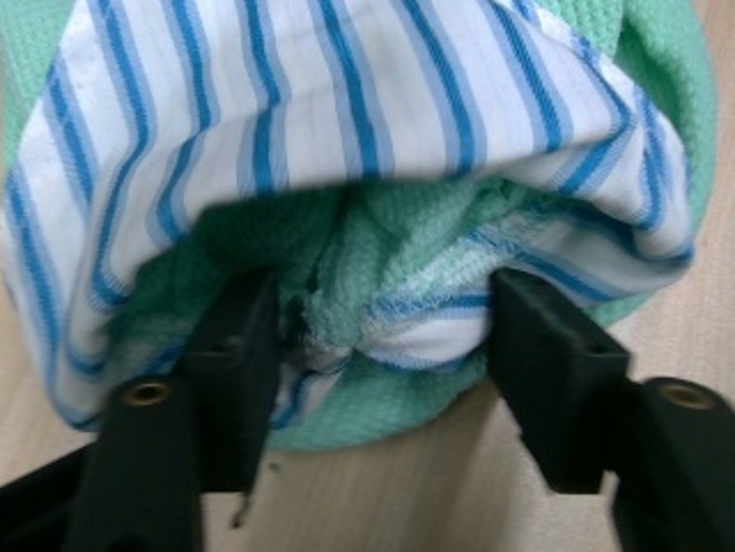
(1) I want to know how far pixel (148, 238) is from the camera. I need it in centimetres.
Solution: 6.9 centimetres
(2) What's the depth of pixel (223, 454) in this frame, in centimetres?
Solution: 6.9 centimetres
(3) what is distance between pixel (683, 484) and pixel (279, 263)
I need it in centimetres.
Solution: 6.6 centimetres
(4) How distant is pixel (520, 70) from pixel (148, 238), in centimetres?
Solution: 5.7 centimetres
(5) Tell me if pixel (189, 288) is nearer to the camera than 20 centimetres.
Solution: yes
